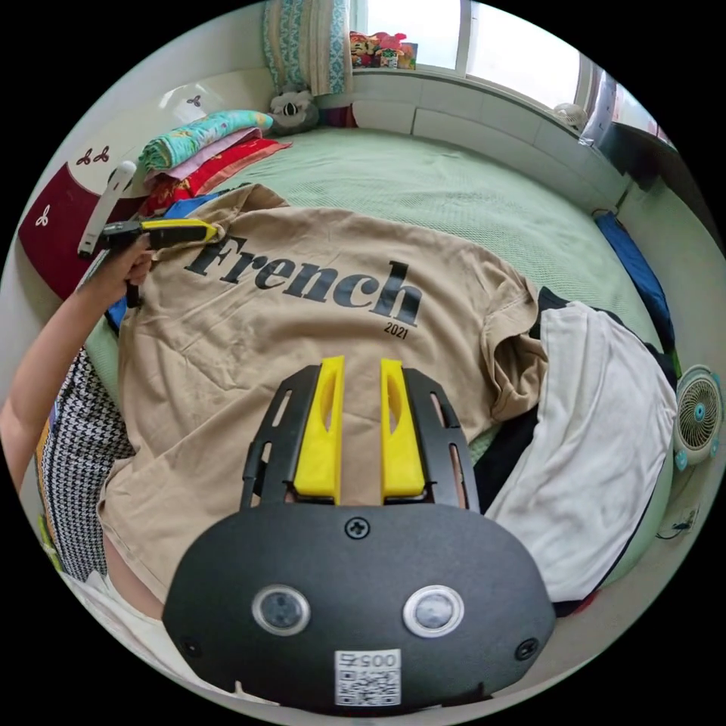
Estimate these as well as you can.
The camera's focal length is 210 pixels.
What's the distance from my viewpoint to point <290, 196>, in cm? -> 41.1 centimetres
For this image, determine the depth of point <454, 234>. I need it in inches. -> 13.6 inches
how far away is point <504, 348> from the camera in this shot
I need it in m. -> 0.234 metres
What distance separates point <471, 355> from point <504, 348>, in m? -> 0.048 metres
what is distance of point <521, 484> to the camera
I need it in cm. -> 14.2 centimetres
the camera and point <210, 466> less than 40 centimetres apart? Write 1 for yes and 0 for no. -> 1
